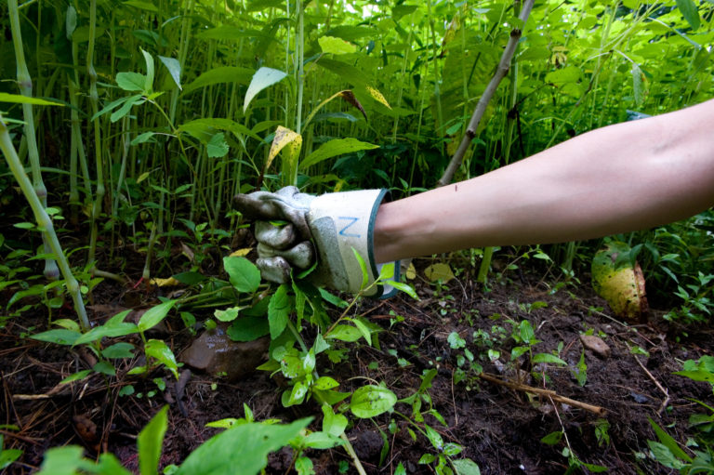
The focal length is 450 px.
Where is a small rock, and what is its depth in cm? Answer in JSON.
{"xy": [225, 354], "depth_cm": 51.1}
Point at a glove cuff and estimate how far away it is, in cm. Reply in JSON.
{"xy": [346, 235], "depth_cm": 50.1}
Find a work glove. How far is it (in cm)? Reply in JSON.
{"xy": [317, 236], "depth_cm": 51.6}
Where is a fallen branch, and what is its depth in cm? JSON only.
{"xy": [543, 393], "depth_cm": 53.9}
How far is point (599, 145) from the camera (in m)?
0.43
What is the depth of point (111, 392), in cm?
44.7
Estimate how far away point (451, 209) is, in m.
0.48
